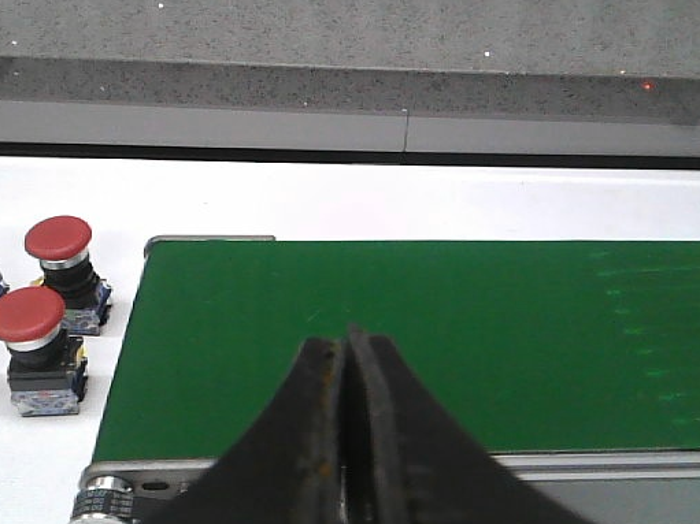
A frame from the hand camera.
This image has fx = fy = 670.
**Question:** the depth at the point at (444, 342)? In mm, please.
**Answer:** 362 millimetres.

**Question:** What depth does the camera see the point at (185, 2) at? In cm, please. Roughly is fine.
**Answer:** Approximately 62 centimetres.

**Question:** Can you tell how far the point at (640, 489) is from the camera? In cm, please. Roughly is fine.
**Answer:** 34 centimetres, roughly.

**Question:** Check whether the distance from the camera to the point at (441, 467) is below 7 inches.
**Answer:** yes

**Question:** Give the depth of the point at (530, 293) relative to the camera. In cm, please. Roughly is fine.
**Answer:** I'd estimate 39 centimetres.

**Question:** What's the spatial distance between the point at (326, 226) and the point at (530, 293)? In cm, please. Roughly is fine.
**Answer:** About 19 centimetres, straight-line.

